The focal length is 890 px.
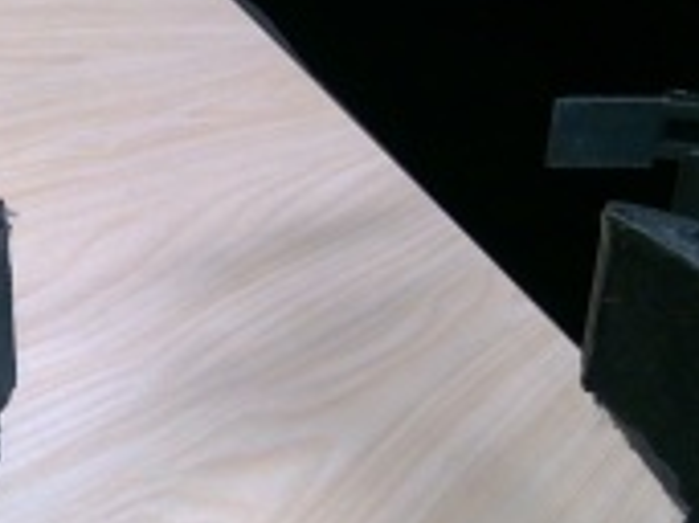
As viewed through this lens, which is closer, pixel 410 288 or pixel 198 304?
pixel 198 304

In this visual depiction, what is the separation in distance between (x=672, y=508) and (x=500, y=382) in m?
0.107

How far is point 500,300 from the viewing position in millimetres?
539

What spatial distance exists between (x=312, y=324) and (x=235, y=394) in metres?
0.068

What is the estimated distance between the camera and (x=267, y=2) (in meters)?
1.691

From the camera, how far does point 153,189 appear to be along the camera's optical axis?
17.08 inches

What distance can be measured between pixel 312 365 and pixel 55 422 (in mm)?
132

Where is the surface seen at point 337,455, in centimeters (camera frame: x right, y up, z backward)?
(-0.7, -8.2, -38.6)

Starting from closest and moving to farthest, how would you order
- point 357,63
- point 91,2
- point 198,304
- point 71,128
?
point 198,304 → point 71,128 → point 91,2 → point 357,63

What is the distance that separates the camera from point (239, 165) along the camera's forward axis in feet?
1.600

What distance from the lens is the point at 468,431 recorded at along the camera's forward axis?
445mm

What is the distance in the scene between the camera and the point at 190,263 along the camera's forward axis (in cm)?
41.5

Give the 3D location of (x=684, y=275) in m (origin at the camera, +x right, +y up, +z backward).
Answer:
(0.031, -0.001, -0.089)

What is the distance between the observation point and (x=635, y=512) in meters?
0.473

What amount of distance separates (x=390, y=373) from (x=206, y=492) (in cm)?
13.1

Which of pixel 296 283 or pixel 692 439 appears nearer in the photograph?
pixel 692 439

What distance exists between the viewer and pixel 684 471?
0.294ft

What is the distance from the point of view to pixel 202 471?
34.2cm

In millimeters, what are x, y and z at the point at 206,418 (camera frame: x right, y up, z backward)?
(-59, -63, -359)

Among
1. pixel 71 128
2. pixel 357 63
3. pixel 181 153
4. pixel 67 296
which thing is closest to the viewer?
pixel 67 296

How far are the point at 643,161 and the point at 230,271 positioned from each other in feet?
0.636

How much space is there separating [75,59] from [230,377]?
0.689 feet

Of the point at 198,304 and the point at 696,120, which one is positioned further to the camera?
the point at 198,304
